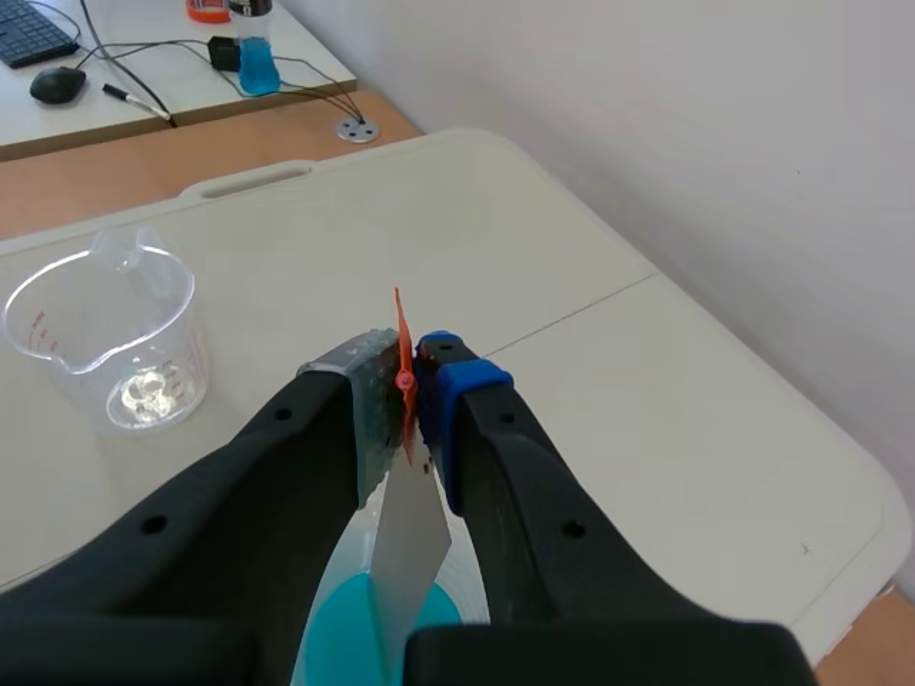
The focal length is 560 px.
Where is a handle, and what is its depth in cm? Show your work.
Pixel: (220, 186)
Edges: (181, 197), (312, 164)
Apparent size = √((312 − 181)² + (197 − 164)²) = 135 px
Real size ≈ 12.5 cm
Depth = focal length × real size ÷ apparent size = 560 × 12.5 ÷ 135 = 51.9 cm
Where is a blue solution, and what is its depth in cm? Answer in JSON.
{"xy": [259, 75], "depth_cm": 95.6}
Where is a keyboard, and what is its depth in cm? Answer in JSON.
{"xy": [33, 39], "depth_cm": 95.1}
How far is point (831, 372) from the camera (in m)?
0.561
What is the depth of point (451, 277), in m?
0.474
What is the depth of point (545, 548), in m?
0.062
